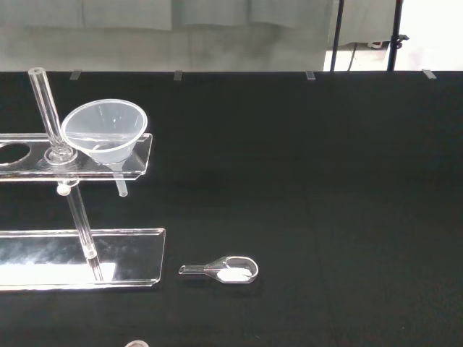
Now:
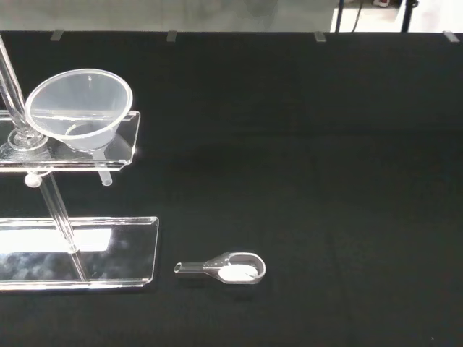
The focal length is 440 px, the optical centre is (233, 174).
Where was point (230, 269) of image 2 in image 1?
[228, 271]
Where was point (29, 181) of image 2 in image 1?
[60, 190]
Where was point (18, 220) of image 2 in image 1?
[45, 231]
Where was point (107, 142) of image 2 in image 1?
[125, 158]
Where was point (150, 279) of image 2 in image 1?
[157, 279]
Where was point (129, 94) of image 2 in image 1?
[145, 118]
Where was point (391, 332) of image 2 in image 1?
[367, 324]
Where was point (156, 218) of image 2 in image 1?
[163, 229]
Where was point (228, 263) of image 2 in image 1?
[227, 266]
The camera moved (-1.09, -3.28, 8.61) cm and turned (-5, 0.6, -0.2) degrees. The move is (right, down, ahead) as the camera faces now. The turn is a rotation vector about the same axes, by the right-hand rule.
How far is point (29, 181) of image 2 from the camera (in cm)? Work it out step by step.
In image 1: (60, 190)
Lens distortion: small
With the camera's turn undone = (60, 190) rotated by (5, -0.6, 0.2) degrees = (55, 151)
Disparity in y = 151 - 181 = -30 px
Pixels from centre = 151 - 174 = -23 px
Depth = (focal length * move down - pixels from centre * move ahead) / disparity = (440 * (-3.28) - (-23) * 8.61) / (-30) = (-1443.2 - (-198.03)) / (-30) = -1245.17 / (-30) = 41.5 cm
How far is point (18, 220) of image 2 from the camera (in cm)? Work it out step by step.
In image 1: (45, 231)
Lens distortion: small
With the camera's turn undone = (45, 231) rotated by (5, -0.6, 0.2) degrees = (41, 192)
Disparity in y = 192 - 220 = -28 px
Pixels from centre = 192 - 174 = 18 px
Depth = (focal length * move down - pixels from centre * move ahead) / disparity = (440 * (-3.28) - 18 * 8.61) / (-28) = (-1443.2 - 154.98) / (-28) = -1598.18 / (-28) = 57.1 cm
